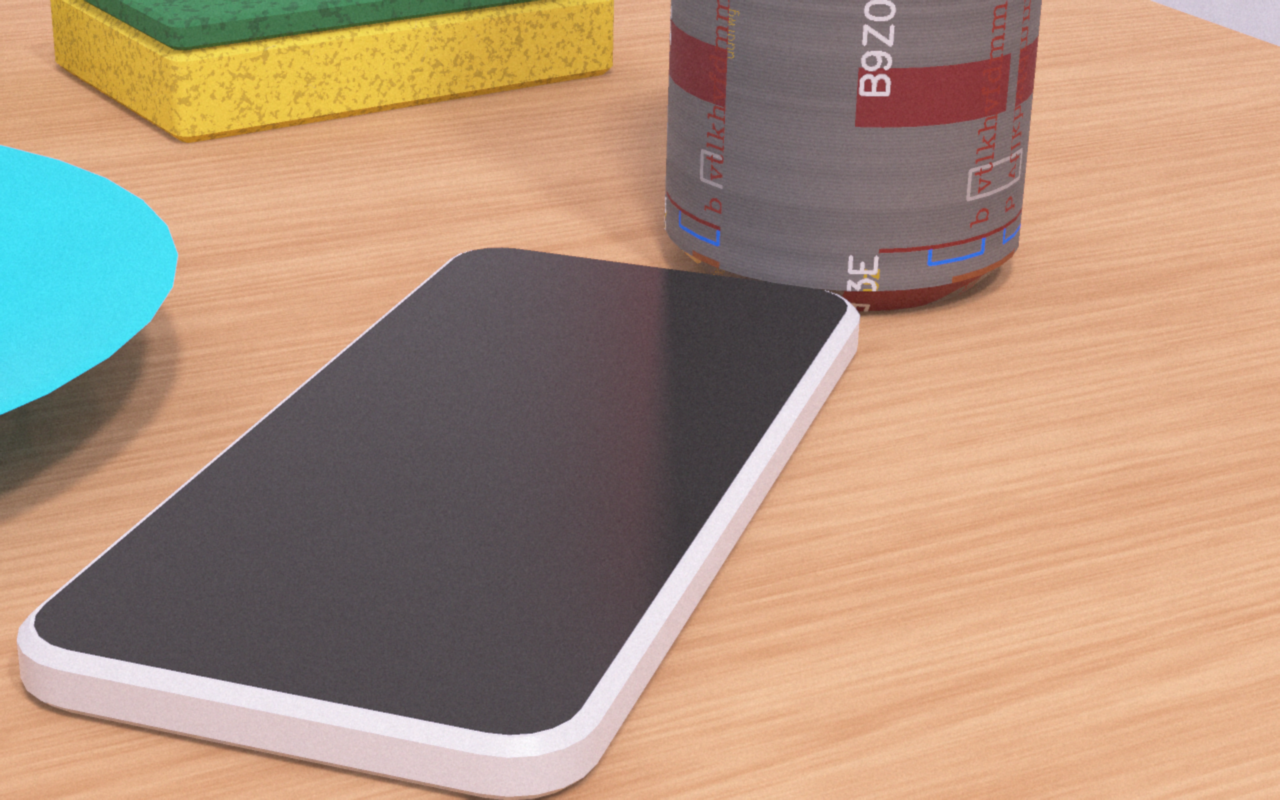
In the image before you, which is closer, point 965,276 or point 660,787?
point 660,787

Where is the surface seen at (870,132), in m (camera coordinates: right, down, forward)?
(0.037, -0.043, 0.365)

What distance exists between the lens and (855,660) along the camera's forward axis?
27.7 cm

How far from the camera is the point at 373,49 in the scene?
477 millimetres

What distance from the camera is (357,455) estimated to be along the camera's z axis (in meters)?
0.31

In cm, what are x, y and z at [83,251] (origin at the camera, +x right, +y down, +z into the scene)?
(-8.9, -2.4, 35.9)

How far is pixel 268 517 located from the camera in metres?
0.29

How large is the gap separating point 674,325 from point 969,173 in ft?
0.19

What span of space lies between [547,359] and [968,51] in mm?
87

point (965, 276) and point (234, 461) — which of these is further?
point (965, 276)

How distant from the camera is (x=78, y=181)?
37.8 centimetres

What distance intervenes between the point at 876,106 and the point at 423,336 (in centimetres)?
8.2

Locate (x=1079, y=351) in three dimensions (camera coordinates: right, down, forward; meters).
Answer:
(0.072, -0.008, 0.370)

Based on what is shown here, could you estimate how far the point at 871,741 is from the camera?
0.26 meters

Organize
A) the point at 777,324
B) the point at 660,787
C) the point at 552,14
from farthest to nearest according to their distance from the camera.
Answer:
the point at 552,14
the point at 777,324
the point at 660,787

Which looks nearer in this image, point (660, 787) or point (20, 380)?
point (660, 787)

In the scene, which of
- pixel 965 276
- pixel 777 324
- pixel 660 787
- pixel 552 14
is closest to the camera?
pixel 660 787

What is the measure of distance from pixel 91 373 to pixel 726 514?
11.4 centimetres

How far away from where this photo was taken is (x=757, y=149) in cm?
37.2

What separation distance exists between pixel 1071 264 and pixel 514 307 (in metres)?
0.11

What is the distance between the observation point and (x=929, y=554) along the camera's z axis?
0.30m

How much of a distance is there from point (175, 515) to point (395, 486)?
2.9cm

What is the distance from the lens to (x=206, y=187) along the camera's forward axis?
17.19 inches
